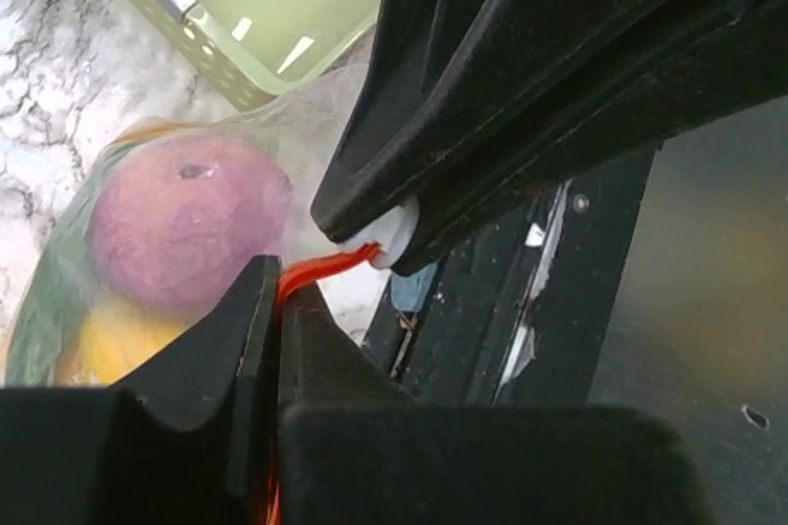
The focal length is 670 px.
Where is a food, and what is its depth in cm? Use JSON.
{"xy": [196, 205], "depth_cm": 22.1}
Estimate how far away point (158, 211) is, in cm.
22.0
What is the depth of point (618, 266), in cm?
45.8
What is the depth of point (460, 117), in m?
0.092
